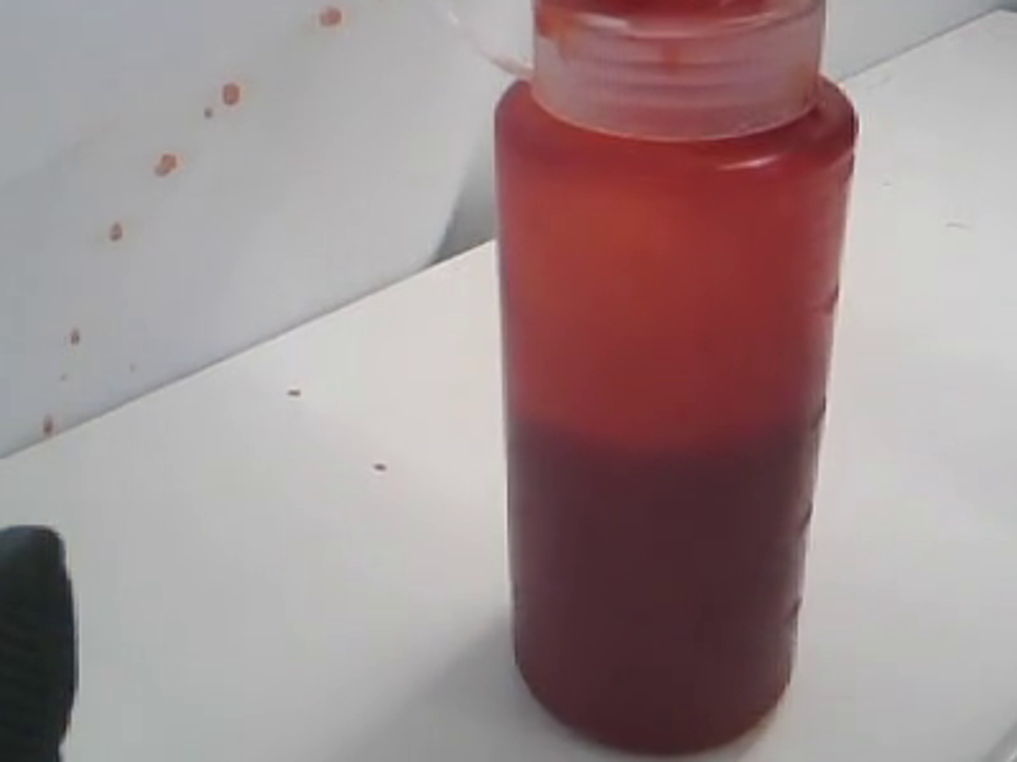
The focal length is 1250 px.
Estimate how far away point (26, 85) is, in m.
0.326
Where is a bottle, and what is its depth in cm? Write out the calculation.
Position in the image: (676, 146)
Endpoints: (500, 259), (839, 259)
Size in pixels = 839 - 500 = 339 px
True size: about 6.4 cm
Depth = focal length * true size / size in pixels = 1250 * 6.4 / 339 = 23.6 cm
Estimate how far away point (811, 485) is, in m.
0.271
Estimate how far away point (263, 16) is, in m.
0.370
